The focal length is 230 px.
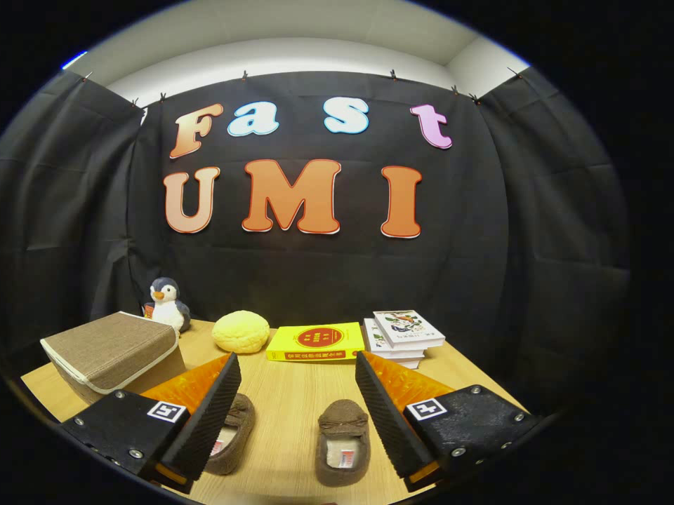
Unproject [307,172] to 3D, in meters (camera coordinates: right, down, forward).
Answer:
(-0.097, -0.336, 0.787)

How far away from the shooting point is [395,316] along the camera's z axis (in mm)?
712

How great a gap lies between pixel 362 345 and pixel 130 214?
48.12 inches

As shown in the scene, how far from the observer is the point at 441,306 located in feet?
2.87

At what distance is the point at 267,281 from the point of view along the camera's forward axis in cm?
83.5

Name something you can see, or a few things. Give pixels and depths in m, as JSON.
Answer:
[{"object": "pale wooden tabletop", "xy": [286, 393], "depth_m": 0.407}, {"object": "yellow book", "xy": [317, 341], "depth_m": 0.582}, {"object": "small plush penguin", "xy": [166, 304], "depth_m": 0.572}, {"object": "round yellow bun-shaped cushion", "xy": [241, 332], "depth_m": 0.542}]

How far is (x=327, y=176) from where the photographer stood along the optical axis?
791mm

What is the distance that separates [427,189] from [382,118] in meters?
0.37

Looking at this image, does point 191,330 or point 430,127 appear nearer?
point 191,330

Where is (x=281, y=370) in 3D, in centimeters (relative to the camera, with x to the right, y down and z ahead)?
(-13.0, 34.4, 49.8)

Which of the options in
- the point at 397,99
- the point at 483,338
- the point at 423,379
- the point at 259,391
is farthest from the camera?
the point at 483,338

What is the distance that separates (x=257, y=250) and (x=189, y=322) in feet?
1.32

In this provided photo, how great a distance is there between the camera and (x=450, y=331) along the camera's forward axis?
0.88 m

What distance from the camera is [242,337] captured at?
21.15 inches

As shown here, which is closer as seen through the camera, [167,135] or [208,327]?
[208,327]

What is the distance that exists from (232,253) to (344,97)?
88.6 centimetres

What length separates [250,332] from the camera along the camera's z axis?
552 mm

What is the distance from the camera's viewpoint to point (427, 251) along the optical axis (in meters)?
0.85
